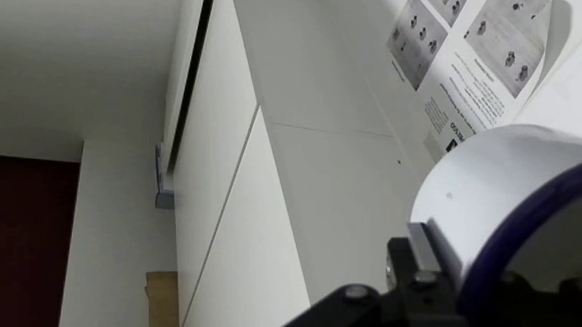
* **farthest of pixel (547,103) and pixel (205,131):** pixel (205,131)
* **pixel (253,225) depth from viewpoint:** 72.8 cm
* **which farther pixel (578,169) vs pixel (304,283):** pixel (304,283)
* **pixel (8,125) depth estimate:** 168.6 cm
